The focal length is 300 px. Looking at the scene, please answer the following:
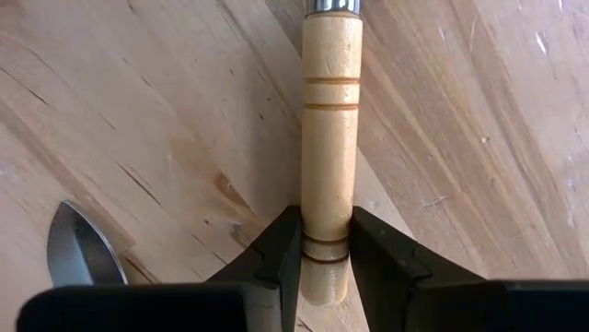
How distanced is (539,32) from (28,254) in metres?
0.20

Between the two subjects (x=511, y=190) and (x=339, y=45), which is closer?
(x=339, y=45)

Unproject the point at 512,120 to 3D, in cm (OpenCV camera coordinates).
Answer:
(7.5, -1.7, 10.4)

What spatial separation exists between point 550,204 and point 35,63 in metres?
0.19

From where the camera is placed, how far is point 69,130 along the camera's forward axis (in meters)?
0.10

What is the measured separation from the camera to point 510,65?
0.10m

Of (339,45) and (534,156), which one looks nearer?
(339,45)

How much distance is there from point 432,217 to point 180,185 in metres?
0.10

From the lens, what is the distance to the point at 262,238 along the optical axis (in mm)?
79

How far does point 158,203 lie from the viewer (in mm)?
110

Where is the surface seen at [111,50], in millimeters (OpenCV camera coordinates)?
(-59, -37, 93)

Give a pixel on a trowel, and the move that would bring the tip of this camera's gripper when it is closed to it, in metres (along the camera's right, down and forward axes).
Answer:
(329,138), offset (-0.002, -0.027, -0.019)

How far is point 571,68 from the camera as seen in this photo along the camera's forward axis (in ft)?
0.32

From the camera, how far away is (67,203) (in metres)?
0.11

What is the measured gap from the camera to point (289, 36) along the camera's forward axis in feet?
0.31

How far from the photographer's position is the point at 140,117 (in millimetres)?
100

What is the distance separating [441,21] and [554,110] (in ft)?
0.17
